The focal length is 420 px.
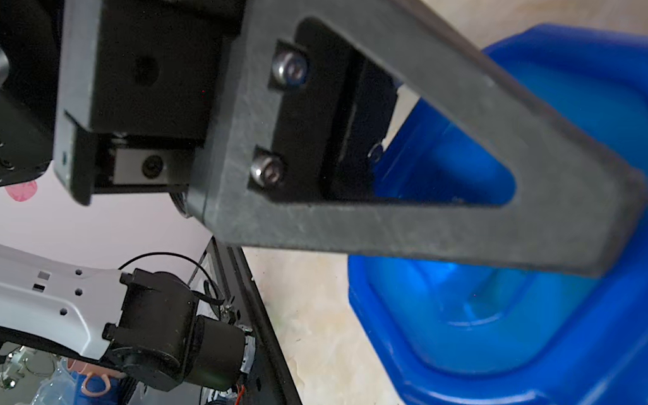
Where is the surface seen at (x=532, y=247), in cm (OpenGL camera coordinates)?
(3.4, -0.7, -7.3)

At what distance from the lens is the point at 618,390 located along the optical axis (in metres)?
0.071

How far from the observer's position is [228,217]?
0.333ft

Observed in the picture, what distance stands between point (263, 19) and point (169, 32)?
2.1 cm

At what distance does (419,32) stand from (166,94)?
57mm

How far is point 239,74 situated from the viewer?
0.094 meters

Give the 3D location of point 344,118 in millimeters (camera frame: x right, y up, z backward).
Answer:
(5, 19, -105)

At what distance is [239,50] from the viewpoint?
9.5cm

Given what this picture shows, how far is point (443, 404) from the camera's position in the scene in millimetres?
88

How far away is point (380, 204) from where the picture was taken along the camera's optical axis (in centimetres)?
8.7

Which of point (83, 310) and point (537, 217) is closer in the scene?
point (537, 217)

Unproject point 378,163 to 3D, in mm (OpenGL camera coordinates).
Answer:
(15, 10, -122)

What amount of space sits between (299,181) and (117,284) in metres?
0.335

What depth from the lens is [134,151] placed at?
9.7cm

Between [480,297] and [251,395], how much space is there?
372 millimetres

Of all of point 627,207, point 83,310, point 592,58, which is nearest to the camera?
point 627,207

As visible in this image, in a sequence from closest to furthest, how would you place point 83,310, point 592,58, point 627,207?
1. point 627,207
2. point 592,58
3. point 83,310

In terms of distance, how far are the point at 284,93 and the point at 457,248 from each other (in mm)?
47

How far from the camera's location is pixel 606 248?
68 mm

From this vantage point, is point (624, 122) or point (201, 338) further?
point (201, 338)

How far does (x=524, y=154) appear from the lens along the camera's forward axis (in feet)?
0.237

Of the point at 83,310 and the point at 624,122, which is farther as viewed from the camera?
the point at 83,310

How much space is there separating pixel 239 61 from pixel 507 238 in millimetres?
64
